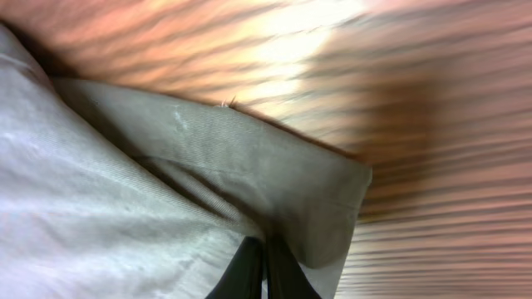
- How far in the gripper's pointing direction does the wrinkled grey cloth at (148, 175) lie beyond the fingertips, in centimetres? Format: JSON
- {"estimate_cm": 3}
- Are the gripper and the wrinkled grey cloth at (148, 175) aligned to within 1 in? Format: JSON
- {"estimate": false}
